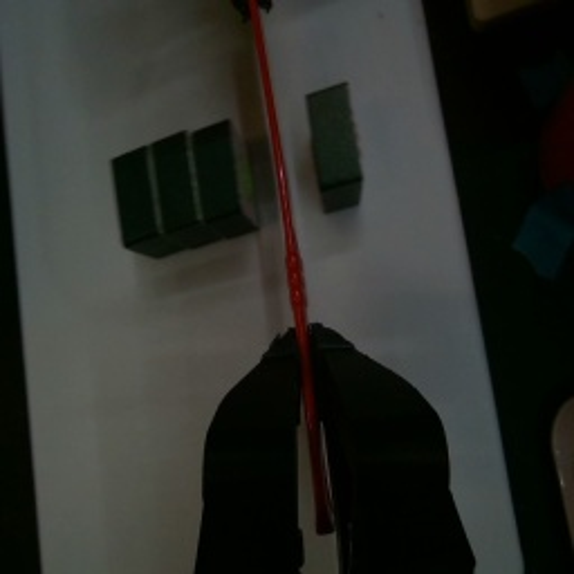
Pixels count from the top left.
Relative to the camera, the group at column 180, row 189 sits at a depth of 162mm.
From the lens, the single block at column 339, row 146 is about 152mm away.
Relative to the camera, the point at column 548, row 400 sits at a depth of 175mm.
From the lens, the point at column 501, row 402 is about 177mm away.
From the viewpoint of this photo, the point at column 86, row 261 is 216mm away.
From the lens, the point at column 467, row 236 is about 184mm away.
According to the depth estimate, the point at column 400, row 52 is 195mm from the camera.
